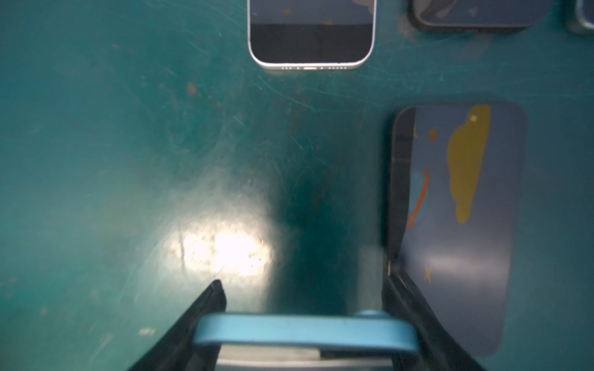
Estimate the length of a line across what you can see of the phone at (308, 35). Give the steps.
Physical size ≈ 7.4 cm
Edge pixels: (247, 35), (374, 35)
Apparent size = 374 - 247 = 127 px
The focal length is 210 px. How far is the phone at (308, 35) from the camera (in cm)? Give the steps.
Depth = focal length · physical size / apparent size = 210 · 7.4 / 127 = 12.2 cm
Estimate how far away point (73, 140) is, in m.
0.140
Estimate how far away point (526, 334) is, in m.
0.136
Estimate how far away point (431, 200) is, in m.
0.126
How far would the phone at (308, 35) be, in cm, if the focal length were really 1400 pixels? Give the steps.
Depth = focal length · physical size / apparent size = 1400 · 7.4 / 127 = 81.6 cm
